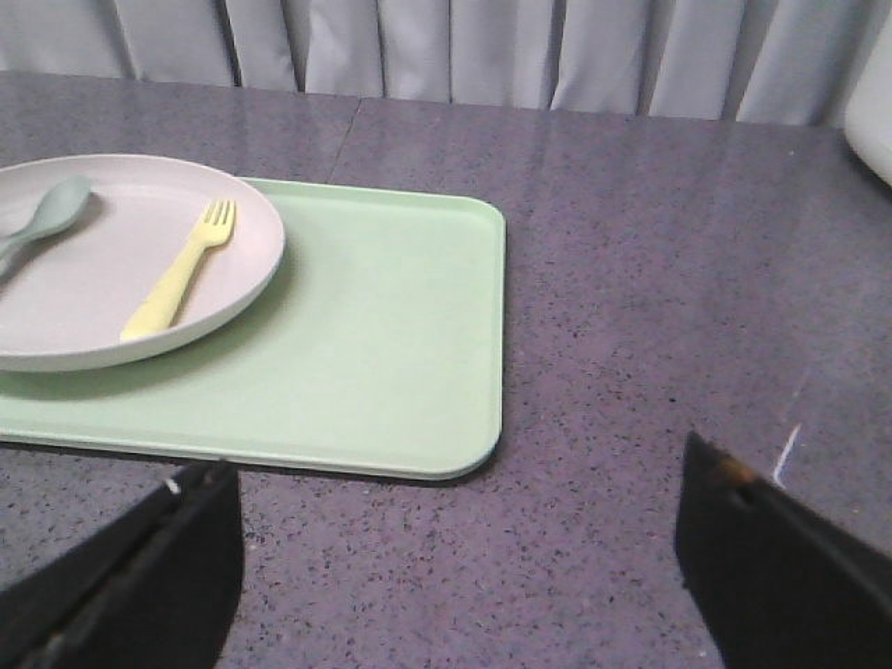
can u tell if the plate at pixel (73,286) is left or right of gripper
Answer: Left.
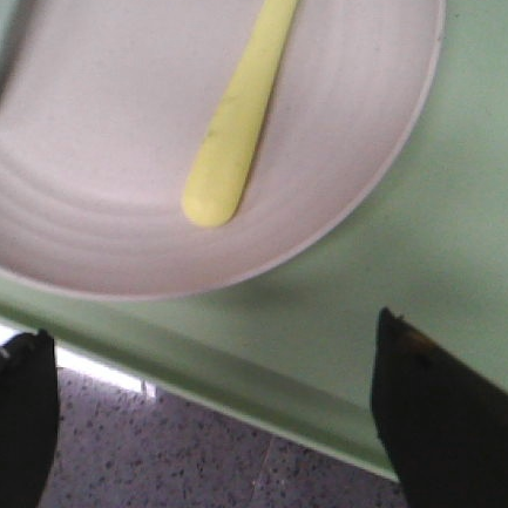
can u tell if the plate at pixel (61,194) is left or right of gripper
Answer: Left.
